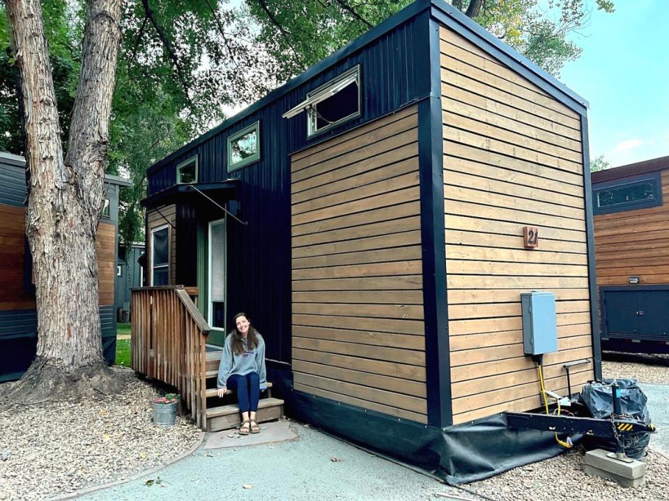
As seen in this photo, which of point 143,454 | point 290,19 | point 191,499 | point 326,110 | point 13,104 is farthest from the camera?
point 13,104

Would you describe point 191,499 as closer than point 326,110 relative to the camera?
Yes

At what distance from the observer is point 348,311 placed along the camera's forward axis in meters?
4.71

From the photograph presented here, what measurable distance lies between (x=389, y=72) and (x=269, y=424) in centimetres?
381

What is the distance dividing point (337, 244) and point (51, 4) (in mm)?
10033

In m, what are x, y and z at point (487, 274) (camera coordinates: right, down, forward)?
(1.34, 0.21, 4.21)

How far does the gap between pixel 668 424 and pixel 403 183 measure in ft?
13.8

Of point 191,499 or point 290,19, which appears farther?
point 290,19

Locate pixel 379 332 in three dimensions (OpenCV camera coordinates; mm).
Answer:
(407, 741, 4336)

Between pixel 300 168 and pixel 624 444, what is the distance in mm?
4045

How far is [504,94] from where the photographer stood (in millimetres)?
4668

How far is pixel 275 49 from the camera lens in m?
14.0

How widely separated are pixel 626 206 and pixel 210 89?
1109 centimetres

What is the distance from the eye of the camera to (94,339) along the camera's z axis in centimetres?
601

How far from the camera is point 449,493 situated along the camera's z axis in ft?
11.4

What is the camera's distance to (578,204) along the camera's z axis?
5.32m

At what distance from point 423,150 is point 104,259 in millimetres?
7211

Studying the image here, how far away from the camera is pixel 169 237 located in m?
8.83

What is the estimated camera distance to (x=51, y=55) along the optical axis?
13648 mm

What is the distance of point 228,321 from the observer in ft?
22.4

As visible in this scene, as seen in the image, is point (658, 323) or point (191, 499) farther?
point (658, 323)

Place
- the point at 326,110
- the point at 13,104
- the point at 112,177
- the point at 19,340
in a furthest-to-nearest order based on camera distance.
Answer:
the point at 13,104 > the point at 112,177 > the point at 19,340 > the point at 326,110

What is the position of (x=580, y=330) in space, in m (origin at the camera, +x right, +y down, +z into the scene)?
(2.64, 0.86, 5.13)
